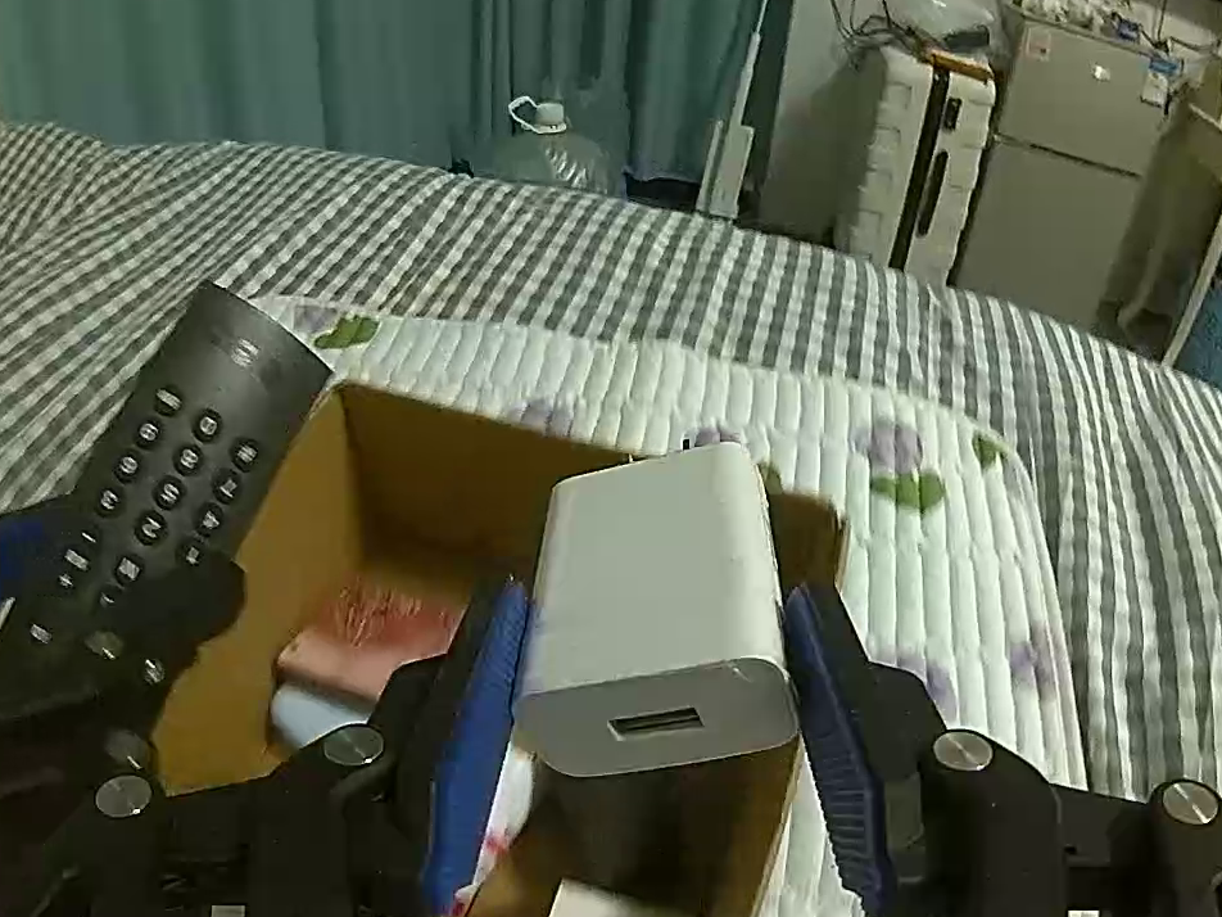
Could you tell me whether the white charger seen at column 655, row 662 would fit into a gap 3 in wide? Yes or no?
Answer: Yes
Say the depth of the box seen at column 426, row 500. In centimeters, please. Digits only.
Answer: 36.5
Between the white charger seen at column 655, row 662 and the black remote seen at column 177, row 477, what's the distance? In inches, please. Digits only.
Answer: 4.8
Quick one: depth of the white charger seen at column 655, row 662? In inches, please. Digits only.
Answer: 4.0
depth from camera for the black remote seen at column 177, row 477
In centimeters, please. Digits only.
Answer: 15.5
